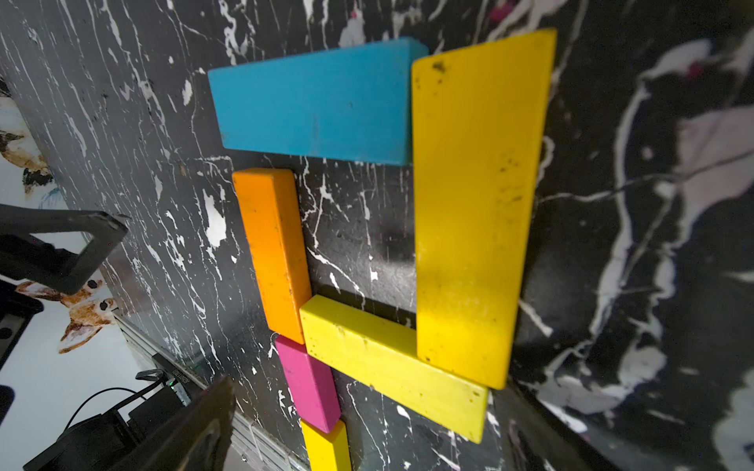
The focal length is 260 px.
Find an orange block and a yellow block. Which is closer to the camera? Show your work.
Orange block: pixel (265, 187), depth ≈ 11.6 cm
Yellow block: pixel (480, 89), depth ≈ 5.9 cm
Depths: 5.9 < 11.6
Answer: yellow block
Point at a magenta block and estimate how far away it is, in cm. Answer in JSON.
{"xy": [307, 373], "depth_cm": 15.3}
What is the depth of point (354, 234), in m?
0.116
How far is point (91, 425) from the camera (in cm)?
32.4
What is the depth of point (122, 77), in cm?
18.1
